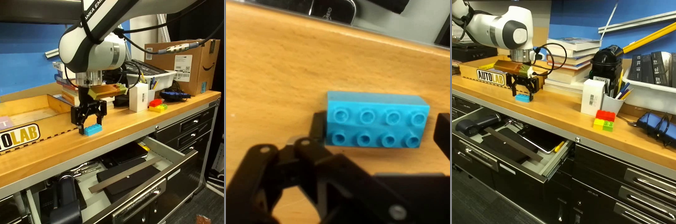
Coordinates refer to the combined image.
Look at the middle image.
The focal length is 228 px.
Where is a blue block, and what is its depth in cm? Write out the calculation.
Pixel: (378, 124)
Opposite edges: (326, 118), (425, 122)
Size in pixels = √((425 − 326)² + (122 − 118)²) = 99 px
Real size ≈ 6.7 cm
Distance from the camera = focal length × real size / size in pixels = 228 × 6.7 / 99 = 15.4 cm
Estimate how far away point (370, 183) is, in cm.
8.0
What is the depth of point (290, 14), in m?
0.148
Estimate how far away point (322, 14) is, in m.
0.267
